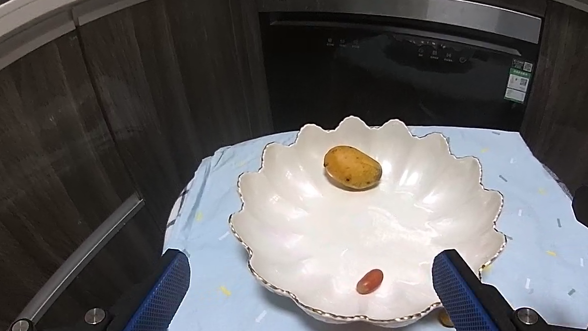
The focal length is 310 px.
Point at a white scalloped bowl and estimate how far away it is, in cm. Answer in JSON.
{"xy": [365, 226], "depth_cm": 34.5}
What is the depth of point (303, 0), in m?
0.56
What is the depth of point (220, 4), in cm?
56.7
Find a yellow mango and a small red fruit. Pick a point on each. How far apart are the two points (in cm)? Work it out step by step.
Yellow mango: at (352, 167), depth ≈ 37.4 cm
Small red fruit: at (370, 281), depth ≈ 27.1 cm
Difference in the image plane ≈ 10.7 cm
Depth difference = 37.4 - 27.1 = 10.3 cm
Straight-line distance = √(difference in the image plane² + depth difference²) = √(10.7² + 10.3²) = 14.9 cm
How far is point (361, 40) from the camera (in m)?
0.57
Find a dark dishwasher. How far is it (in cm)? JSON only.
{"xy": [400, 66], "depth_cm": 56.5}
